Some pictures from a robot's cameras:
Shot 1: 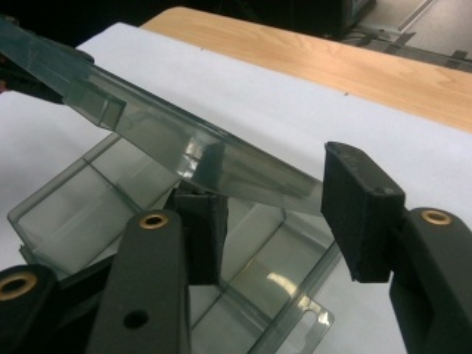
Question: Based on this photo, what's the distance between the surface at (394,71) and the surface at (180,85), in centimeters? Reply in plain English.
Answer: Between the surface at (394,71) and the surface at (180,85), the distance is 23 centimetres.

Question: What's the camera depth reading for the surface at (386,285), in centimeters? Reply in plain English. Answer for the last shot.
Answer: Looking through the camera, the surface at (386,285) is about 18 centimetres away.

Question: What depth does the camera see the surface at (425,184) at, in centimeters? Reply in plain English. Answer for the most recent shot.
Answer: From where the picture was taken, the surface at (425,184) is about 22 centimetres away.

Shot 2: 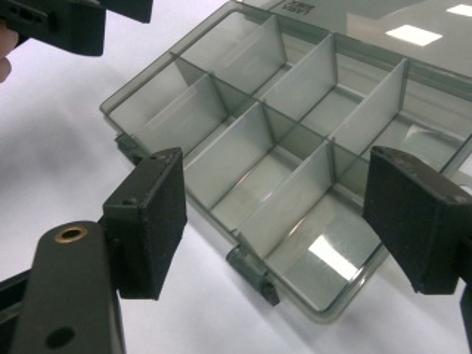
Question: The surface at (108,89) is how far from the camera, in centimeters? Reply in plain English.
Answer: Looking through the camera, the surface at (108,89) is about 31 centimetres away.

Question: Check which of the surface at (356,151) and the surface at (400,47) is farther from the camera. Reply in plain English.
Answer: Comparing how far the surface at (356,151) and the surface at (400,47) are from the camera, the farther is the surface at (400,47).

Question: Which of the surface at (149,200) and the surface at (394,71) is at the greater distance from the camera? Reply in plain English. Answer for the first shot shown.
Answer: Of the pair the surface at (149,200) and the surface at (394,71), the one farther out is the surface at (394,71).

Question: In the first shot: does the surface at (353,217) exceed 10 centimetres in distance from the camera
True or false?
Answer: False

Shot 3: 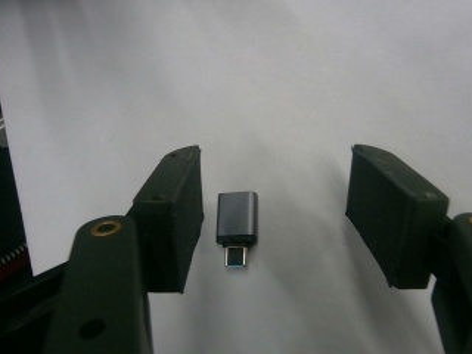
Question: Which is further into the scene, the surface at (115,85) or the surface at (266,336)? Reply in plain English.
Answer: Of the surface at (115,85) and the surface at (266,336), the more remote from the camera is the surface at (115,85).

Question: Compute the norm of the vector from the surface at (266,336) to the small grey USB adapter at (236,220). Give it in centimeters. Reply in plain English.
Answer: The vector from the surface at (266,336) to the small grey USB adapter at (236,220) has a length of 4 centimetres.

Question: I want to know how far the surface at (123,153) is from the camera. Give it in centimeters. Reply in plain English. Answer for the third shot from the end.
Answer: The surface at (123,153) sits 27 centimetres from the camera.

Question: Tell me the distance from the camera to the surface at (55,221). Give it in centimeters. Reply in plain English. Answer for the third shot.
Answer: Relative to the camera, the surface at (55,221) sits at a depth of 14 centimetres.

